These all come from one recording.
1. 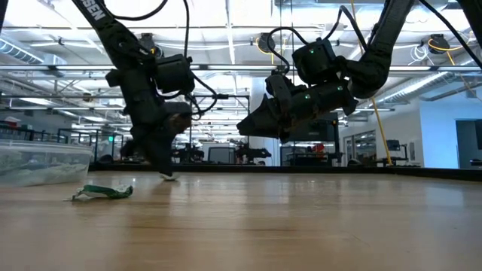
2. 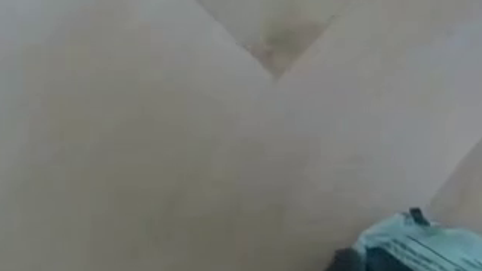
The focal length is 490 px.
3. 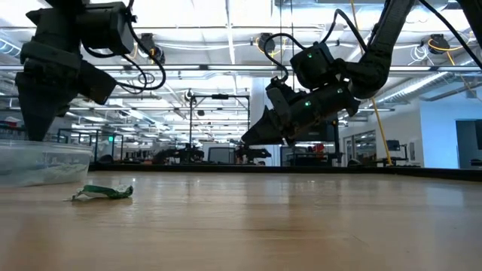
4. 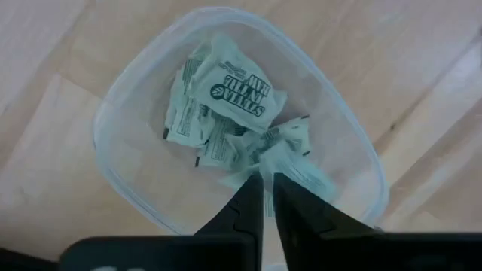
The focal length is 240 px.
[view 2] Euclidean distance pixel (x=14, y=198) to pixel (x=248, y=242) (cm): 4.2
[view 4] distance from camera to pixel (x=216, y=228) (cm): 6.1
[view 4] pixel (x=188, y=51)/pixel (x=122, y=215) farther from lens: pixel (x=122, y=215)
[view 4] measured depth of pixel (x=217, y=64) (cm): 11.3
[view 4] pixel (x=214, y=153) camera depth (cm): 14.0
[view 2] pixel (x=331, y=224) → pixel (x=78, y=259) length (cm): 5.0
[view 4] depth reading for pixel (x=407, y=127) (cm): 17.4
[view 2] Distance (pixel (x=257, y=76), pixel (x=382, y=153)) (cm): 3.2
